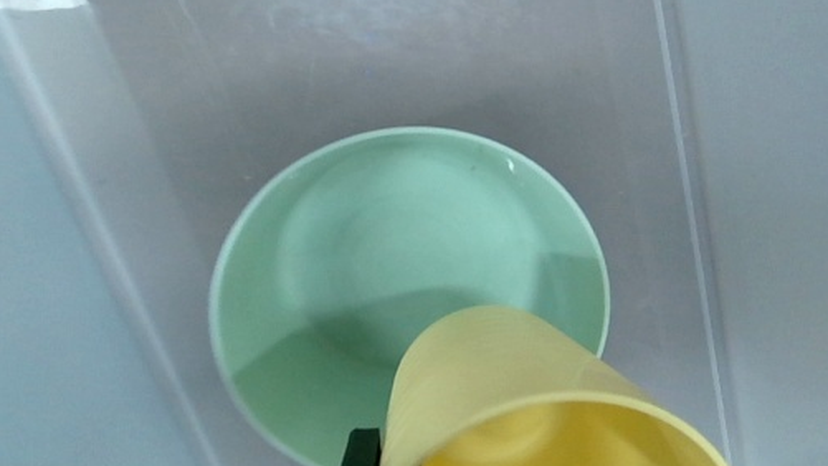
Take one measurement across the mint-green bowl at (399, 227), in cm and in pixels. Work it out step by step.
True size: about 12.9 cm
Opposite edges: (219, 360), (570, 200)
Apparent size = sqrt((570 - 219)^2 + (360 - 200)^2) = 386 px
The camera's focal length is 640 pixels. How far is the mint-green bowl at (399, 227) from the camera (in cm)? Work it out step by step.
Depth = focal length * true size / apparent size = 640 * 12.9 / 386 = 21.4 cm
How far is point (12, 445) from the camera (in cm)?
18.3
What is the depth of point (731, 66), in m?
0.226
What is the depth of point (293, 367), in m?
0.230
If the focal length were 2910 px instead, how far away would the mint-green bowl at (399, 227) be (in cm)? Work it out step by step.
Depth = focal length * true size / apparent size = 2910 * 12.9 / 386 = 97.3 cm
